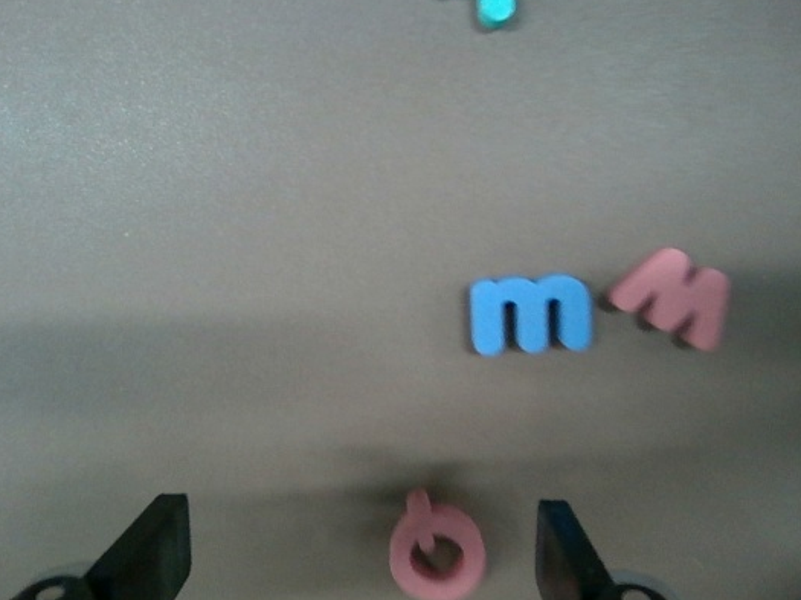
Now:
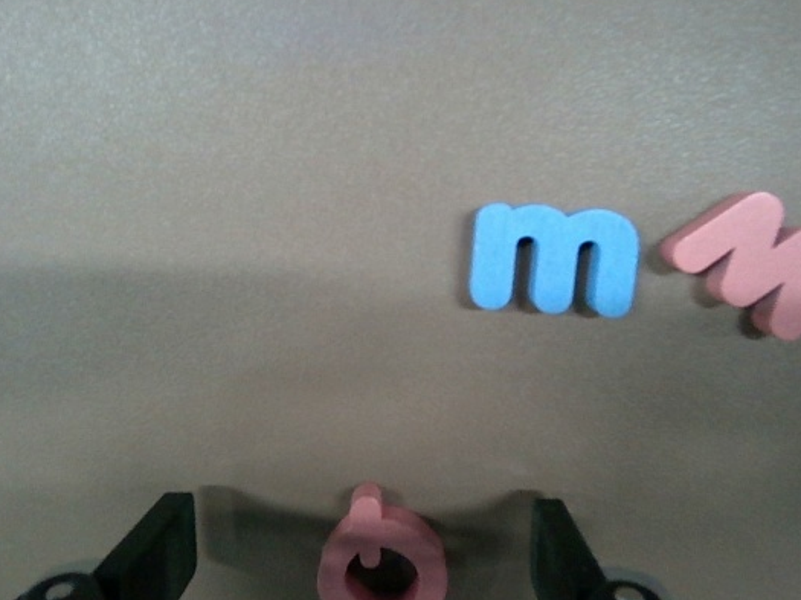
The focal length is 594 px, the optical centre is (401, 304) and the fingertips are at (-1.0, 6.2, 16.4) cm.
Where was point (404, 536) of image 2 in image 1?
[449, 524]
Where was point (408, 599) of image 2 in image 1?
[458, 569]
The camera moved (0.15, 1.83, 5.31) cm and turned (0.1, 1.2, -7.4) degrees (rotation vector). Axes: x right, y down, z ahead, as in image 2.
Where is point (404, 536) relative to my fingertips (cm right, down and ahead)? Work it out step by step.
Same point in image 1: (449, 524)
Lens distortion: small
Without the rotation = (449, 524) rotated by (-0.1, -1.2, 7.4) degrees = (408, 529)
Shift in y = 529 - 536 = -7 px, too small to triangulate
Depth ≈ 14.1 cm
Right of the camera = (x - centre x) · depth / focal length = (404 - 401) · 14.1 / 594 = 0.1 cm
Down from the camera = (y - centre y) · depth / focal length = (536 - 304) · 14.1 / 594 = 5.5 cm
Offset = (right, down, depth) - fingertips = (0.1, 5.5, 14.1) - (-1.0, 6.2, 16.4) = (1.1, -0.7, -2.3) cm
Between the fingers? yes
